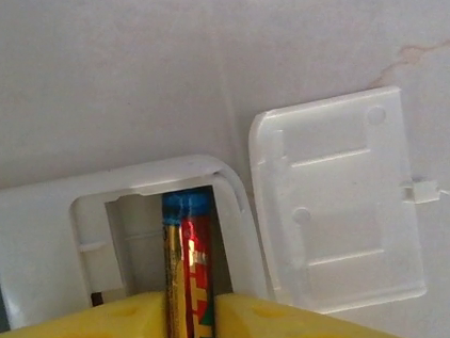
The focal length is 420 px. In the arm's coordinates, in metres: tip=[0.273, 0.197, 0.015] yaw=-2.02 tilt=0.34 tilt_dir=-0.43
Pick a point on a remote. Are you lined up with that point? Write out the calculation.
Remote: at (9, 229)
Where the gripper would land: (193, 305)
Error right in the image: about -0.036 m
Error up in the image: about 0.020 m
Image right, in the arm's axes = (cos(yaw), sin(yaw)) = (cos(-2.02), sin(-2.02)) = (-0.434, -0.901)
Image up, in the arm's axes = (-sin(yaw), cos(yaw)) = (0.901, -0.434)
Move = error right * image right + error up * image up = -0.036 * (-0.434, -0.901) + 0.020 * (0.901, -0.434) = (0.034, 0.024) m
New position = tip + move = (0.273, 0.197) + (0.034, 0.024) = (0.307, 0.221) m
Length of the move = sqrt(0.034^2 + 0.024^2) = 0.042 m
Lined up (within 0.02 m)? 0.042 >= 0.02, so no
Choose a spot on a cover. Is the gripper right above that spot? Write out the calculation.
Cover: at (339, 198)
Where the gripper would land: (193, 305)
Error right in the image: about 0.032 m
Error up in the image: about 0.023 m
Image right, in the arm's axes = (cos(yaw), sin(yaw)) = (cos(-2.02), sin(-2.02)) = (-0.434, -0.901)
Image up, in the arm's axes = (-sin(yaw), cos(yaw)) = (0.901, -0.434)
Move = error right * image right + error up * image up = 0.032 * (-0.434, -0.901) + 0.023 * (0.901, -0.434) = (0.007, -0.039) m
New position = tip + move = (0.273, 0.197) + (0.007, -0.039) = (0.280, 0.158) m
Length of the move = sqrt(0.007^2 + (-0.039)^2) = 0.040 m
Lined up (within 0.02 m)? 0.040 >= 0.02, so no
